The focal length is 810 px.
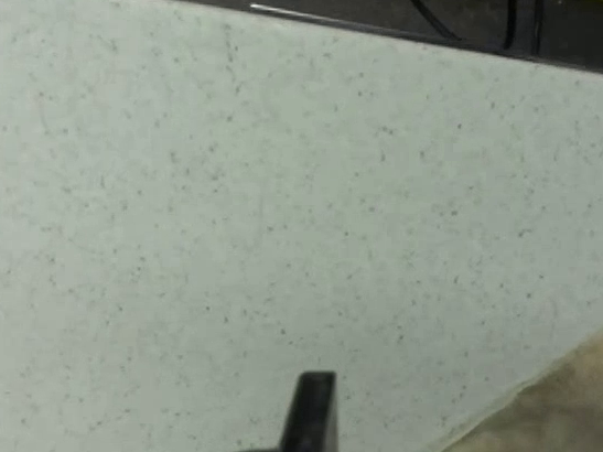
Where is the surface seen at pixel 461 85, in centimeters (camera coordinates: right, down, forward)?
(6.9, -6.0, 34.9)

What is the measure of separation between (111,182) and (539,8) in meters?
0.96

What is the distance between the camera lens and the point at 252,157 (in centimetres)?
36.3

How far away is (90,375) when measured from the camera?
15.28 inches

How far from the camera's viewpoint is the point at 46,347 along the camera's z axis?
0.39m

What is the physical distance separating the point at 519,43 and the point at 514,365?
0.92 m

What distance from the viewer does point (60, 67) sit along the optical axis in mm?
363

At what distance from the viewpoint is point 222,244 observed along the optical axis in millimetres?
371

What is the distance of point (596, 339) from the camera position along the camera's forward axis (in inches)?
14.10

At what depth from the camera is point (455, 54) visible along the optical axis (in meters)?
0.35

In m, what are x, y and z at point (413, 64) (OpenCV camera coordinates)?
(0.049, -0.069, 0.349)

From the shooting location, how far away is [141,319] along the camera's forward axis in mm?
381

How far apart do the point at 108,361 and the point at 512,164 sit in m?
0.21

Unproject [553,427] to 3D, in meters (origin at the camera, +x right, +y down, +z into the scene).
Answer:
(0.120, 0.095, 0.367)

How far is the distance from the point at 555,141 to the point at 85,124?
20.4 cm

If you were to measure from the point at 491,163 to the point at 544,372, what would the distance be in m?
0.10

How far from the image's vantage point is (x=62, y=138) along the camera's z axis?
36.9 centimetres

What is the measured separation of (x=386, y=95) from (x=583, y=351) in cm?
14.7
